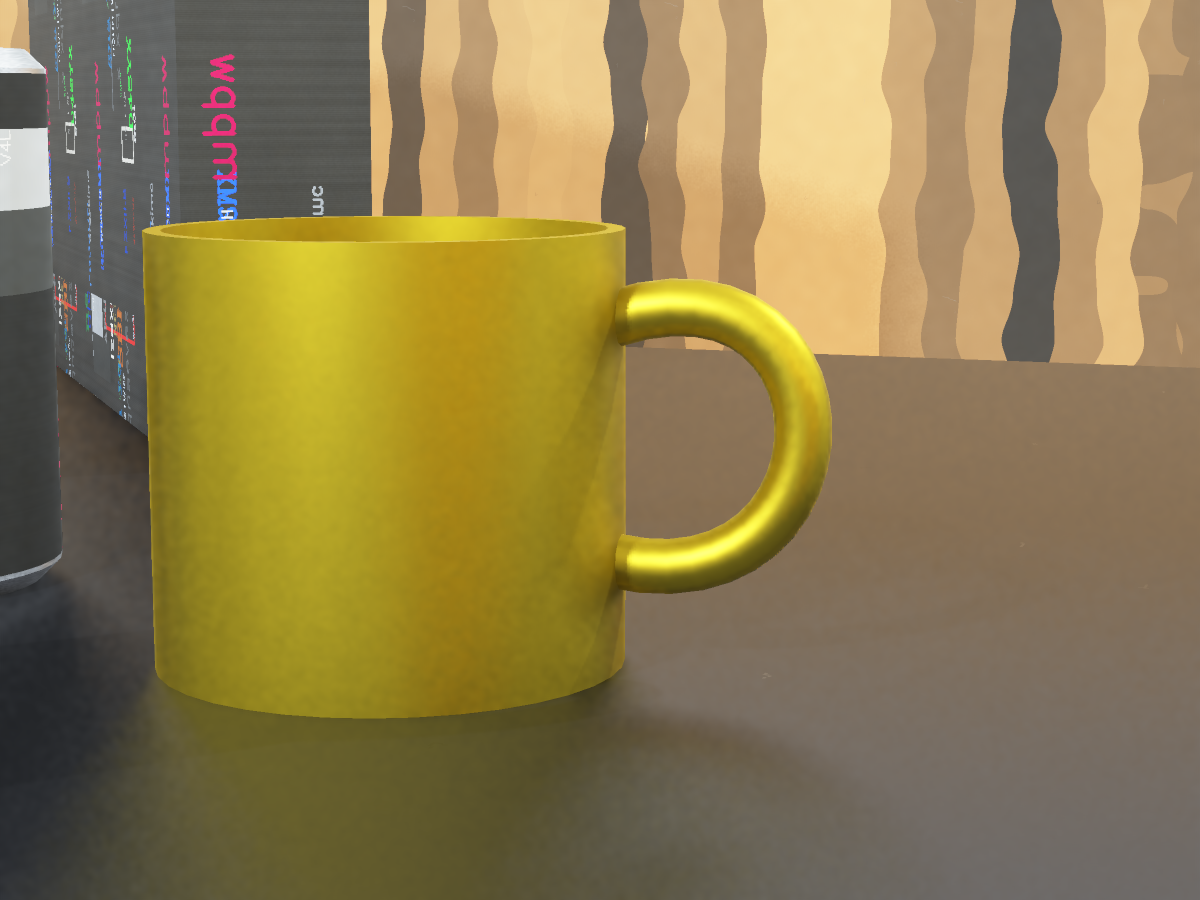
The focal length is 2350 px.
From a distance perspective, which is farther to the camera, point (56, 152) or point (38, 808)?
point (56, 152)

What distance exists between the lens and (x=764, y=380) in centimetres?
40.4

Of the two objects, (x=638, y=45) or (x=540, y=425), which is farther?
(x=638, y=45)

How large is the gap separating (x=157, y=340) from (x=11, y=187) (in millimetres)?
89

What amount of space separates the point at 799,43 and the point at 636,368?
429 mm

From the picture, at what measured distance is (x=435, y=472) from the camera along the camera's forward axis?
37.9cm

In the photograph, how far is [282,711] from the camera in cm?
38.6

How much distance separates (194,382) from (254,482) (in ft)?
0.066

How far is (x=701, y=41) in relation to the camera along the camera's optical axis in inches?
49.91

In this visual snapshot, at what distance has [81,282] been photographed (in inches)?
31.75

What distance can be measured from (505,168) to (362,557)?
95.2 centimetres

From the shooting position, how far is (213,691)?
0.393 m

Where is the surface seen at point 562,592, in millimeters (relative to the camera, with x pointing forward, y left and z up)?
(395, 6, -24)

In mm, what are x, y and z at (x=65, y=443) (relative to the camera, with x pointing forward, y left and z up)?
(687, 156, 2)

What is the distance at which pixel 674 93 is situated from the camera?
4.189 feet

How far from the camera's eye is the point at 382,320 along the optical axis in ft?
1.227

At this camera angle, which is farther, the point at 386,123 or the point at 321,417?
the point at 386,123

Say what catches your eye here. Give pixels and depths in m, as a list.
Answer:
- mug (425, 458): 0.378 m
